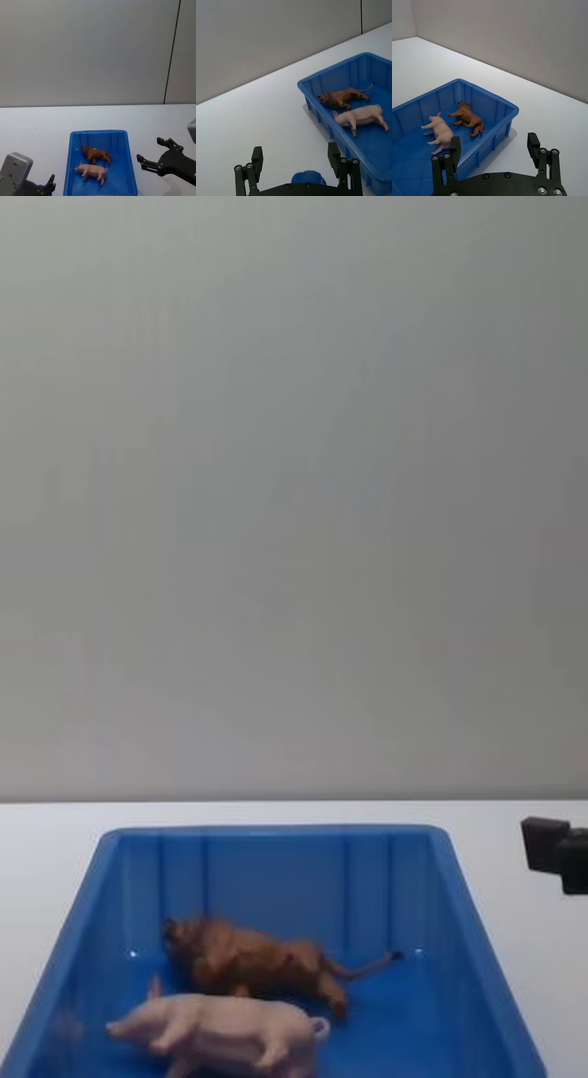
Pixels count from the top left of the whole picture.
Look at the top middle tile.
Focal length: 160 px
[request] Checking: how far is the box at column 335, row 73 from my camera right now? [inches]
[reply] 13.6
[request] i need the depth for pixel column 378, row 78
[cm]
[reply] 34.5
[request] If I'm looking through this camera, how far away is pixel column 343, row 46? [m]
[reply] 0.569
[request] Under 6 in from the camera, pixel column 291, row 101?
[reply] no
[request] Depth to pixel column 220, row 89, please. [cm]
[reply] 51.2
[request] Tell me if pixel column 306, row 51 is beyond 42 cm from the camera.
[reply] yes
